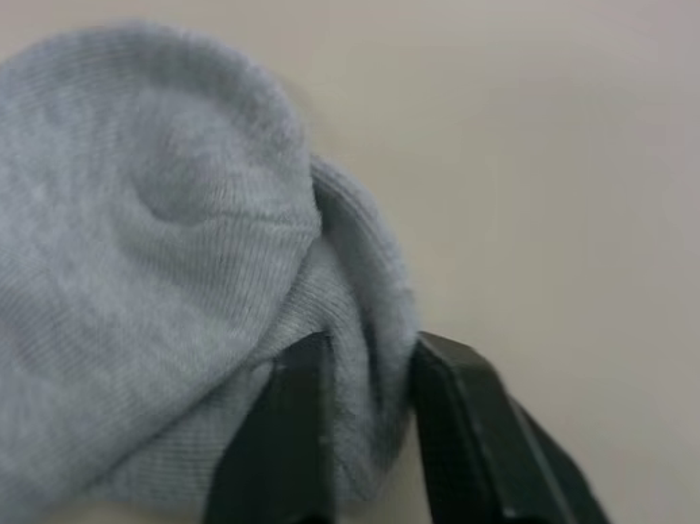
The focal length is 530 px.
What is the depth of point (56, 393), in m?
0.086
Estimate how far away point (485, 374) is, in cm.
7.3
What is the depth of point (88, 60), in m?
0.097
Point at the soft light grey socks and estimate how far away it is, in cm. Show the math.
Pixel: (111, 253)
Endpoints: (29, 48), (159, 510)
Span in the image = sqrt((159 - 29)^2 + (510 - 48)^2) = 480 px
Actual span ≈ 8.7 cm
Distance from the camera = focal length * actual span / span in the image = 530 * 8.7 / 480 = 9.6 cm
